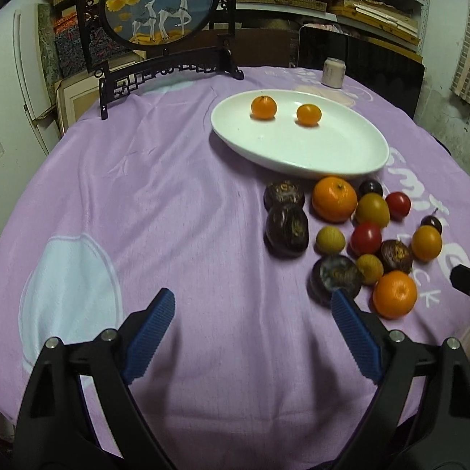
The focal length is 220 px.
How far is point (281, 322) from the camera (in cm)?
14.7
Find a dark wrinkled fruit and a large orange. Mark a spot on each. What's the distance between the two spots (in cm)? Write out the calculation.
Dark wrinkled fruit: at (287, 222), depth ≈ 16.9 cm
Large orange: at (333, 195), depth ≈ 19.0 cm
Offset in the image plane ≈ 5.4 cm
Depth offset = 19.0 − 16.9 = 2.1 cm
Straight-line distance = √(offset in the image plane² + depth offset²) = √(5.4² + 2.1²) = 5.8 cm
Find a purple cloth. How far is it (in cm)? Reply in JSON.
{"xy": [140, 203], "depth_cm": 20.9}
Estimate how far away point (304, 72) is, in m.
0.611
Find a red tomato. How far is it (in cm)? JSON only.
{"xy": [365, 239], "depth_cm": 17.2}
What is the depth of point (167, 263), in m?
0.170
